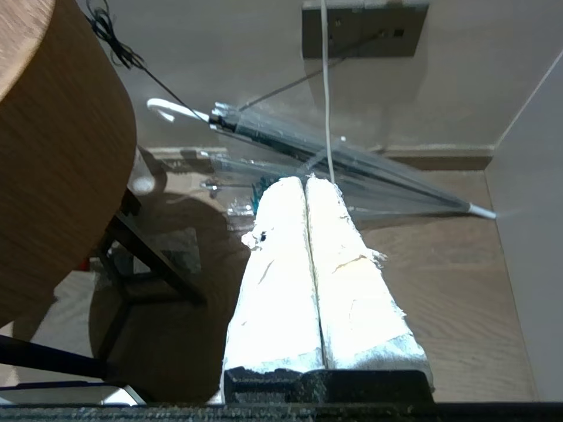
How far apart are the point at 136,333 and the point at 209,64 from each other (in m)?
0.538

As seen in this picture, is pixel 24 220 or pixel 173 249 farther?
pixel 173 249

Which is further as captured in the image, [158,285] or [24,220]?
[158,285]

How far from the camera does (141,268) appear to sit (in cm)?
79.4

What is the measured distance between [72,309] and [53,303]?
51 mm

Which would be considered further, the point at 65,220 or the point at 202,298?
the point at 202,298

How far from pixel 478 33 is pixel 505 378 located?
1.973 feet

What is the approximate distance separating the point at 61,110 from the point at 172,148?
24.18 inches

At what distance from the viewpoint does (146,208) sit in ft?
2.924

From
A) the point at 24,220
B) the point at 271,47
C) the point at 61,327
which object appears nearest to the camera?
the point at 24,220

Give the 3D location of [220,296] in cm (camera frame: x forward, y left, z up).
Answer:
(77.4, 12.6, -17.8)

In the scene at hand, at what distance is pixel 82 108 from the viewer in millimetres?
295

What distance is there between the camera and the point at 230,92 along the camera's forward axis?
69.3 cm

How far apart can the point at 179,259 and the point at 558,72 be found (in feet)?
2.510

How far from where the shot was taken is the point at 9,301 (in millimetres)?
296

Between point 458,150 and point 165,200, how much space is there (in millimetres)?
674

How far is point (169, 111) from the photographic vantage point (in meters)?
0.721

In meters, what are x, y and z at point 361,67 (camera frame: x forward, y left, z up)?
(0.622, -0.131, 0.237)

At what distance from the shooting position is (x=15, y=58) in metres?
0.237

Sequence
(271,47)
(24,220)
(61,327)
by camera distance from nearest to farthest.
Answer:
1. (24,220)
2. (271,47)
3. (61,327)

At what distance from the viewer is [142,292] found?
2.530 ft

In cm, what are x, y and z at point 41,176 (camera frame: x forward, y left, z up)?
(26.5, 17.4, 2.5)

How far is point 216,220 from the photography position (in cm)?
86.1
